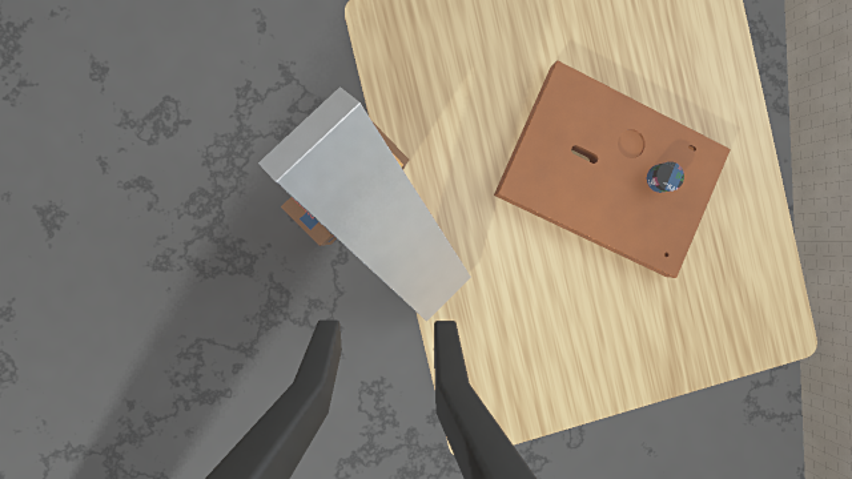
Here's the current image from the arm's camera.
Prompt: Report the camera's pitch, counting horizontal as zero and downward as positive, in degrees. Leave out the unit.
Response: 83

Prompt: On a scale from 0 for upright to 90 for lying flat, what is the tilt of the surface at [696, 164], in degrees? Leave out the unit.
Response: 90

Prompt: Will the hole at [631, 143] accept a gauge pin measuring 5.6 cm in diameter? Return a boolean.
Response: False

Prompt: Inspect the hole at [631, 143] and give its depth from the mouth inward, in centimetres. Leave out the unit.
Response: 0.3

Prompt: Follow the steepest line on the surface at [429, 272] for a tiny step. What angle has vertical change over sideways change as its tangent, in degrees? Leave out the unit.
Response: 55

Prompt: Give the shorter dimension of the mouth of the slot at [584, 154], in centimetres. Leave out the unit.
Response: 0.8

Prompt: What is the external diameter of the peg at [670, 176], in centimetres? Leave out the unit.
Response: 2.5

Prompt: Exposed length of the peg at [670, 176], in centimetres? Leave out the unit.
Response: 1.6

